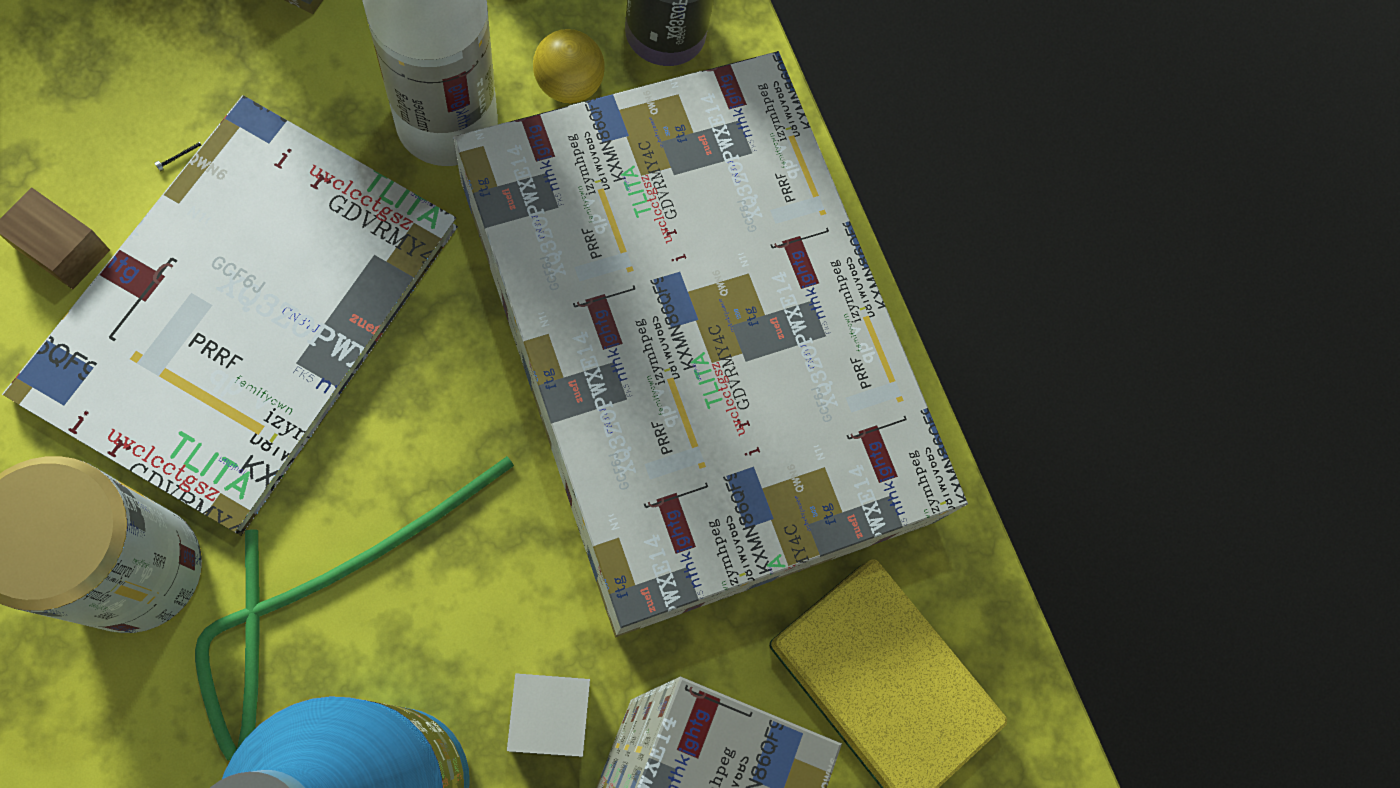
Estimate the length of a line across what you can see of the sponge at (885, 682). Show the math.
Actual size ≈ 11.1 cm
Opposite edges: (818, 600), (957, 769)
Size in pixels = √((957 - 818)² + (769 - 600)²) = 219 px
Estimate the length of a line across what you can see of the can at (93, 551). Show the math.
Actual size ≈ 6.9 cm
Opposite edges: (77, 623), (111, 477)
Size in pixels = √((111 - 77)² + (623 - 477)²) = 150 px
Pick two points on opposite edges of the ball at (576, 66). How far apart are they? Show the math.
Actual size ≈ 4.1 cm
Opposite edges: (533, 66), (604, 66)
Size in pixels = 604 - 533 = 71 px
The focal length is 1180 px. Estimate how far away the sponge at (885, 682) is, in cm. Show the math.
Distance = focal length × actual size / size in pixels = 1180 × 11.1 / 219 = 59.8 cm
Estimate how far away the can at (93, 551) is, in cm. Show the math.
Distance = focal length × actual size / size in pixels = 1180 × 6.9 / 150 = 54.3 cm
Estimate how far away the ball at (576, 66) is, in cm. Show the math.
Distance = focal length × actual size / size in pixels = 1180 × 4.1 / 71 = 68.1 cm
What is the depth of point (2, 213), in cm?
65.9
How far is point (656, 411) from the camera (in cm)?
61.1
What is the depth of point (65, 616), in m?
0.519
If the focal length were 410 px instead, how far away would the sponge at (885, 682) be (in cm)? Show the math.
Distance = focal length × actual size / size in pixels = 410 × 11.1 / 219 = 20.8 cm
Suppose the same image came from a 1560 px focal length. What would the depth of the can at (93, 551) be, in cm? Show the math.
Distance = focal length × actual size / size in pixels = 1560 × 6.9 / 150 = 71.8 cm
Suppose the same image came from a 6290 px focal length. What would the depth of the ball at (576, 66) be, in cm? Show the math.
Distance = focal length × actual size / size in pixels = 6290 × 4.1 / 71 = 363.2 cm
